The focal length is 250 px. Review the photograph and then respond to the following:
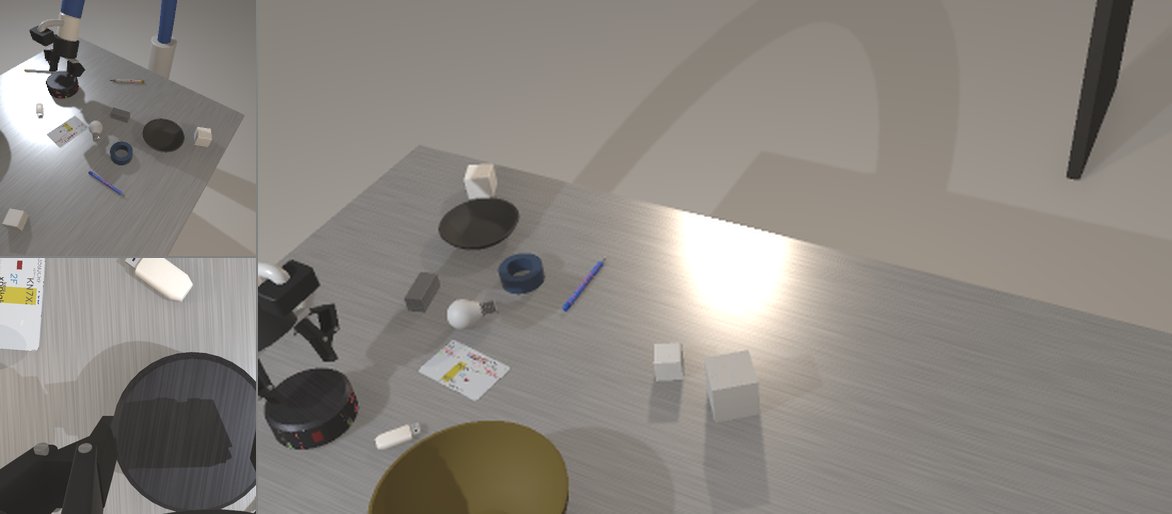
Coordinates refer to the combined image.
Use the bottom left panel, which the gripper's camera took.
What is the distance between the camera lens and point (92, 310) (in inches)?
6.62

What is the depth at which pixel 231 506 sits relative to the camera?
0.15 m

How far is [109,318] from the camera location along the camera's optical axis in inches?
6.55

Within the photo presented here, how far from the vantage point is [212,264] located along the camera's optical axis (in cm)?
15.6

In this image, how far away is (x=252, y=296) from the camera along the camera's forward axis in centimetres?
15.2

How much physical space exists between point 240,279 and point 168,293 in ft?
0.16

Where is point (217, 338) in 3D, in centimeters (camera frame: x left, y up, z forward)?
(-5.7, 3.0, 15.6)

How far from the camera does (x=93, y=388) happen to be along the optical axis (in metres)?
0.17

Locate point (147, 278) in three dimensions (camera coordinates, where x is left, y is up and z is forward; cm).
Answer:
(-1.2, 6.7, 15.5)

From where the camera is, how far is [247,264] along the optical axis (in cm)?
15.2

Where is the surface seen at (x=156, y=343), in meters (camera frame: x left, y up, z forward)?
(-0.019, 0.028, 0.162)

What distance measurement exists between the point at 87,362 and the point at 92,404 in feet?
0.09

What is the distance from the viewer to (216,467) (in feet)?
0.40

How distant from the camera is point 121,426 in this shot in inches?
5.12
